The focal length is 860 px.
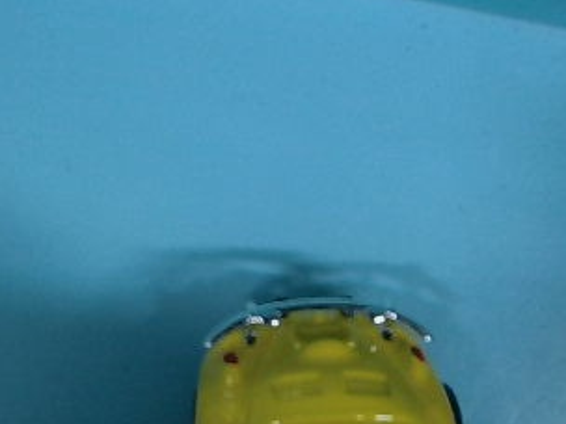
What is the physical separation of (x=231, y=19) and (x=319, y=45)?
1.9cm

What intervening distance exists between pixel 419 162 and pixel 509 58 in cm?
2.9

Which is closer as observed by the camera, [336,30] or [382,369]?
[382,369]

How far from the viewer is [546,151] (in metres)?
0.179

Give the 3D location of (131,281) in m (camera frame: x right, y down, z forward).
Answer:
(-0.030, 0.014, 0.172)

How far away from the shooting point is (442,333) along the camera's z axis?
17.7cm

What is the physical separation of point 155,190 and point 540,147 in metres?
0.080

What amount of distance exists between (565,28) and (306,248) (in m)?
0.071

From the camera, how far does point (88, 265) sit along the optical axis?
0.171m

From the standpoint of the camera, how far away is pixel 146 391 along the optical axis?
0.172 meters

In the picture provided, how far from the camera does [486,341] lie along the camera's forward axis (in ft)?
0.585

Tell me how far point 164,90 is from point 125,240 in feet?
0.103

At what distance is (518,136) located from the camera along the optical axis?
17.9 centimetres

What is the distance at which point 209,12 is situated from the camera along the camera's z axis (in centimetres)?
17.4

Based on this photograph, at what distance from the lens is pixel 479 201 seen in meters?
0.178

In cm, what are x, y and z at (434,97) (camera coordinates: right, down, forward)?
(3.1, -2.4, 17.8)

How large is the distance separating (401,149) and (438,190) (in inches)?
0.45

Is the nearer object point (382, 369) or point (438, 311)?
point (382, 369)

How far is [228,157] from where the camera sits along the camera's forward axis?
174mm

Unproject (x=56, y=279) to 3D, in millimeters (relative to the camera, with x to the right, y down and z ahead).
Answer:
(-45, 14, 171)
